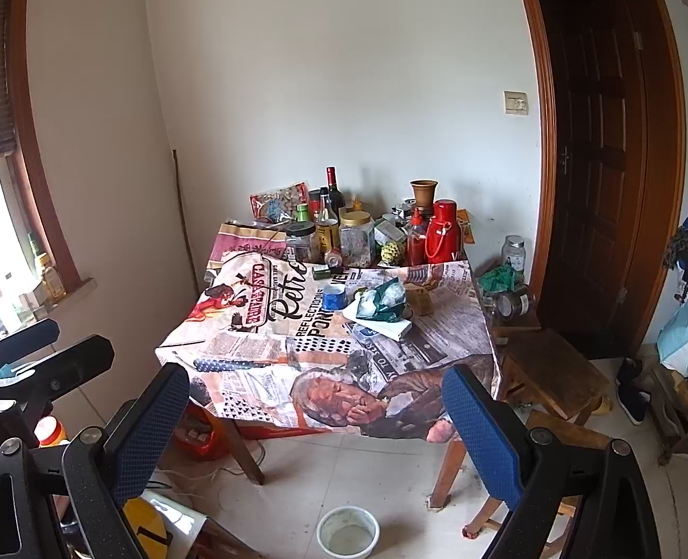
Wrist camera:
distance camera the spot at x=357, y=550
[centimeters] 78.2 cm
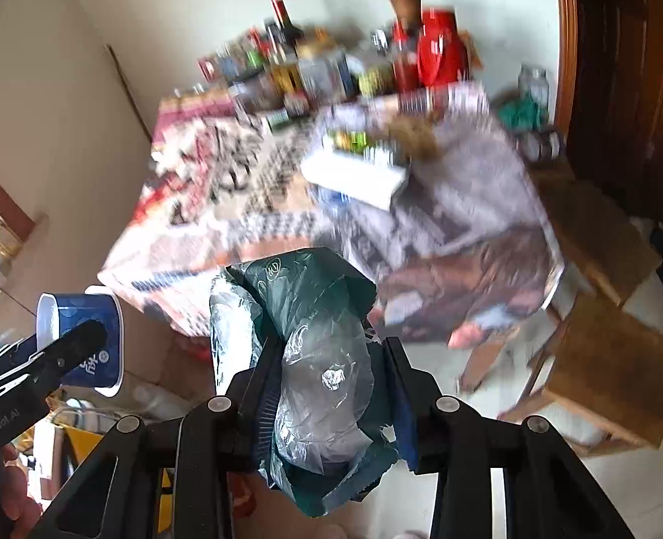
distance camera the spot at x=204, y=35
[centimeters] 73.0 cm
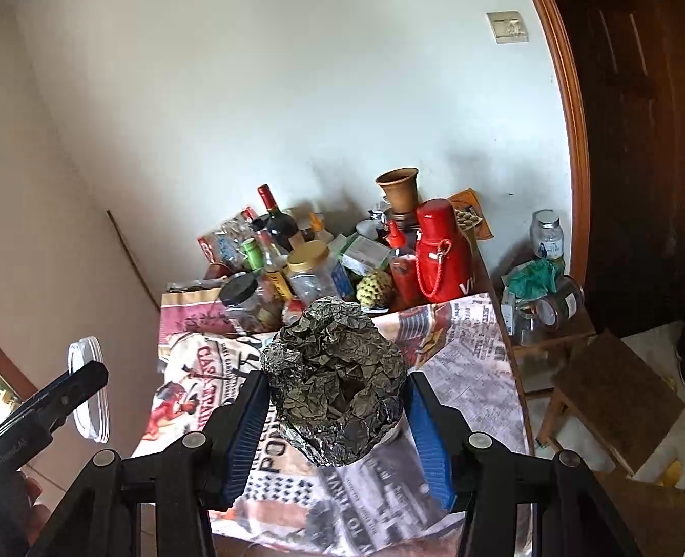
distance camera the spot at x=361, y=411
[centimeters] 9.9 cm
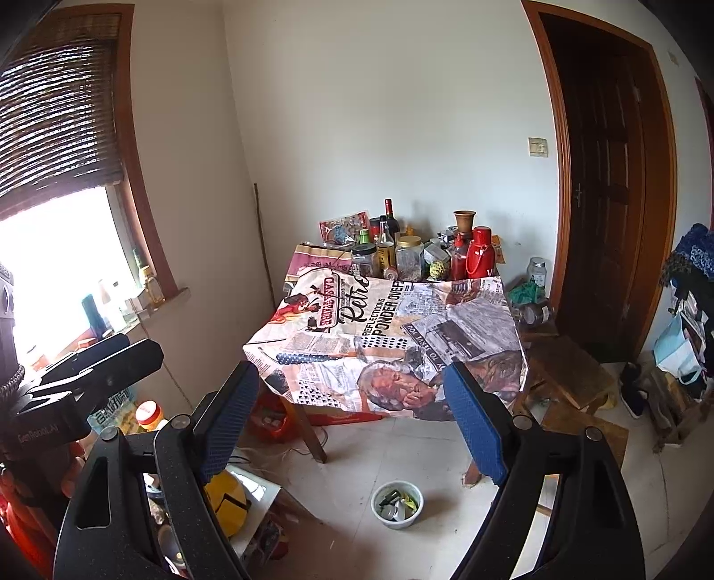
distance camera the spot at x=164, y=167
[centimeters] 84.4 cm
